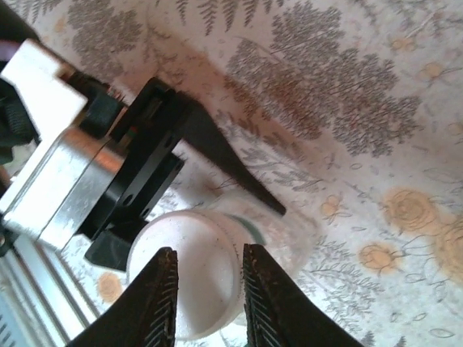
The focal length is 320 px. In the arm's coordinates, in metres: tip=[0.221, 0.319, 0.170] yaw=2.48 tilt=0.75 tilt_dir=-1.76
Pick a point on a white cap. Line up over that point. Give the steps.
White cap: pixel (189, 283)
Where the gripper would land: (211, 261)
Error right in the image: about -0.006 m
Error up in the image: about -0.007 m
Image right, in the arm's axes = (cos(yaw), sin(yaw)) = (cos(2.48), sin(2.48)) = (-0.789, 0.614)
Image up, in the arm's axes = (-sin(yaw), cos(yaw)) = (-0.614, -0.789)
Move = error right * image right + error up * image up = -0.006 * (-0.789, 0.614) + (-0.007) * (-0.614, -0.789) = (0.009, 0.002) m
Target = tip + move = (0.221, 0.319) + (0.009, 0.002) = (0.230, 0.321) m
Distance to move = sqrt(0.009^2 + 0.002^2) = 0.009 m
Lined up before the move (within 0.02 m)? 0.009 < 0.02, so yes
